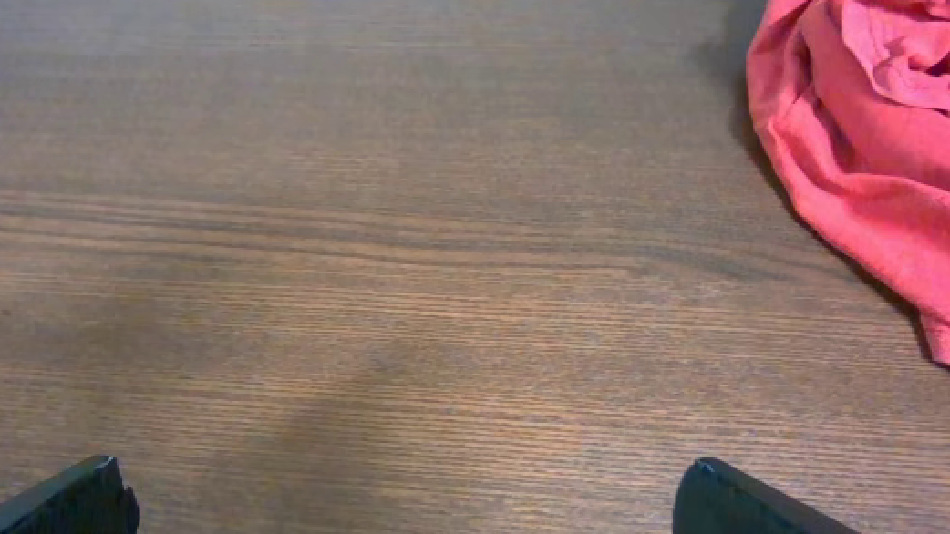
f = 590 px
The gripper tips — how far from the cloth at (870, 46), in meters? About 0.306 m from the cloth at (870, 46).
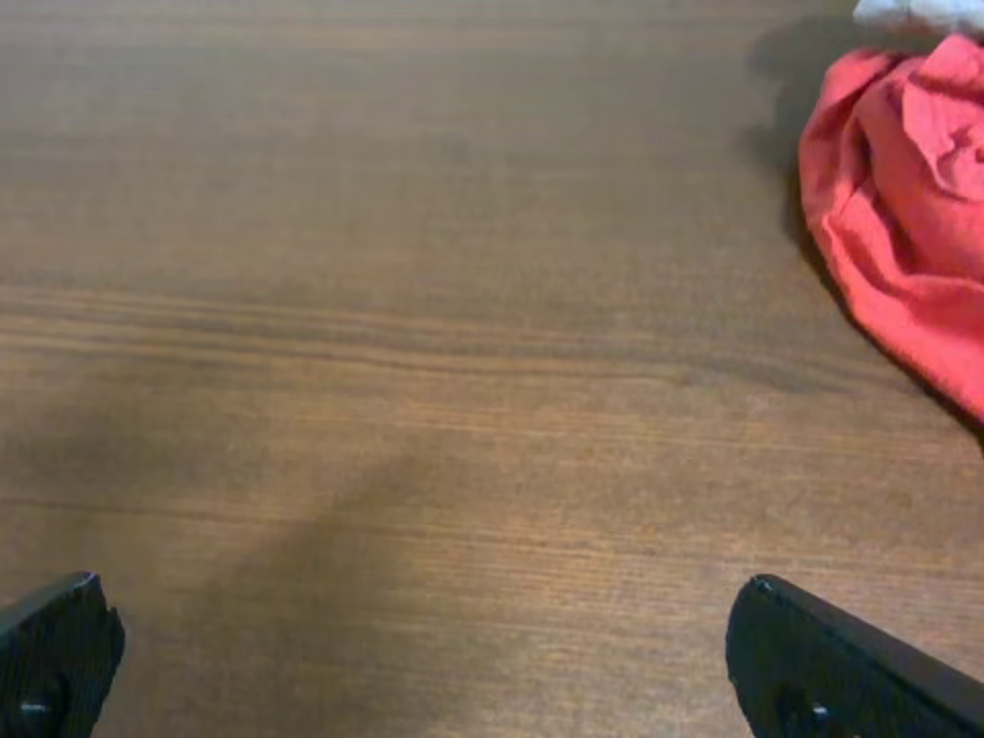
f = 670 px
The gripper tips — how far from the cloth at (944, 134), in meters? About 0.307 m from the cloth at (944, 134).
